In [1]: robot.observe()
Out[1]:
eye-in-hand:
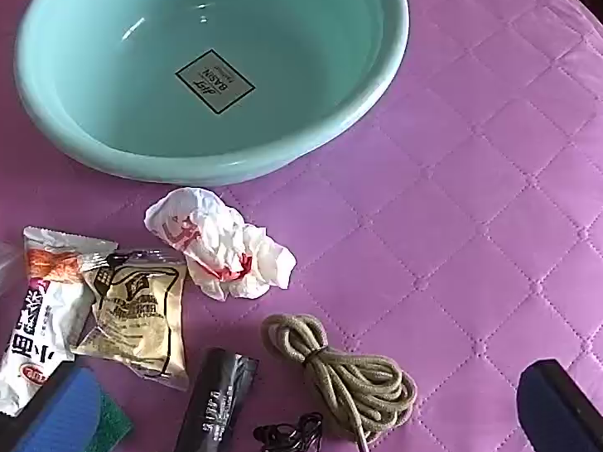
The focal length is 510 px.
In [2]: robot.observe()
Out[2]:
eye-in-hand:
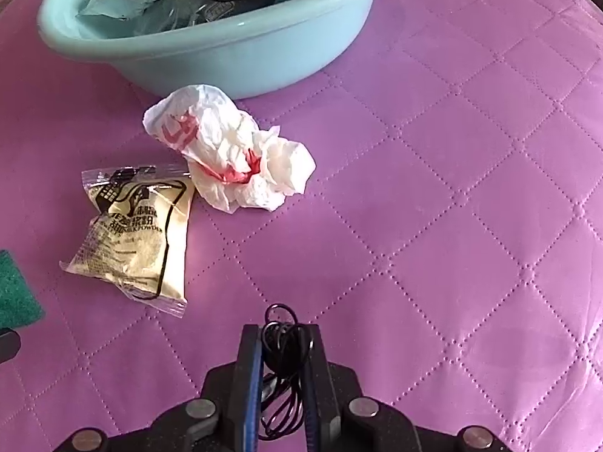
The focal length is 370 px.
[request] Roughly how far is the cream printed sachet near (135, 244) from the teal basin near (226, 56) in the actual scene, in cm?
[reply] 11.2 cm
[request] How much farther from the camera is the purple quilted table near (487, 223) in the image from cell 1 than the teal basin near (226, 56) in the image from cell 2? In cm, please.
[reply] 17.4 cm
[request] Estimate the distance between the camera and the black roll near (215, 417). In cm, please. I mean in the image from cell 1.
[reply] 28.1 cm
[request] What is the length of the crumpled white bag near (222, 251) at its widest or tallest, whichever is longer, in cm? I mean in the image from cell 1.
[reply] 8.7 cm
